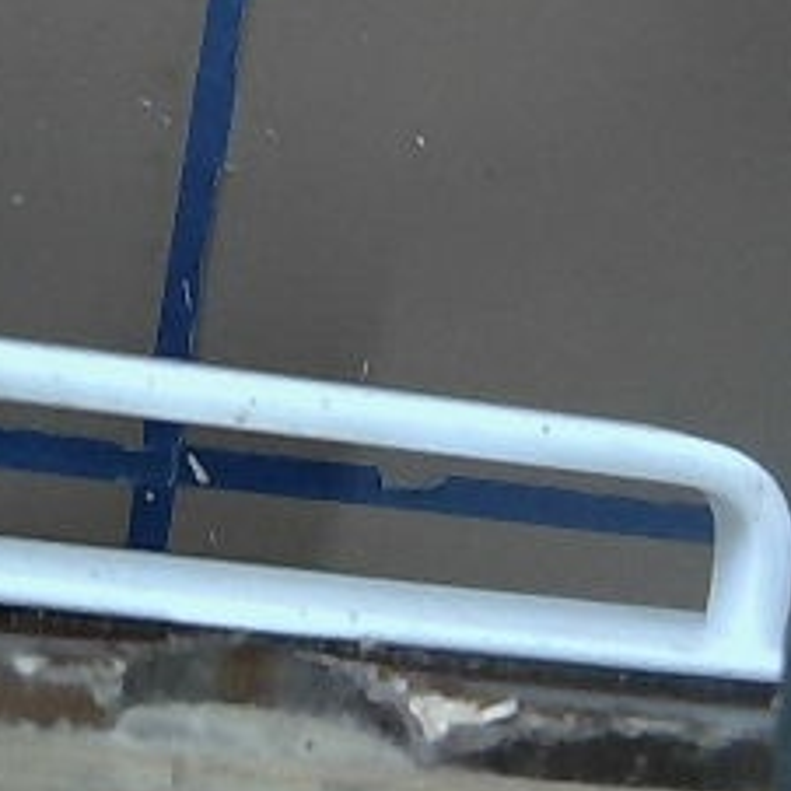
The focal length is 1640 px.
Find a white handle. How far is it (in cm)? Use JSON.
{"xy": [729, 642], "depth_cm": 24.9}
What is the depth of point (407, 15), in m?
0.386
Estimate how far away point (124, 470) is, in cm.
39.2
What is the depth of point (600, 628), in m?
0.247
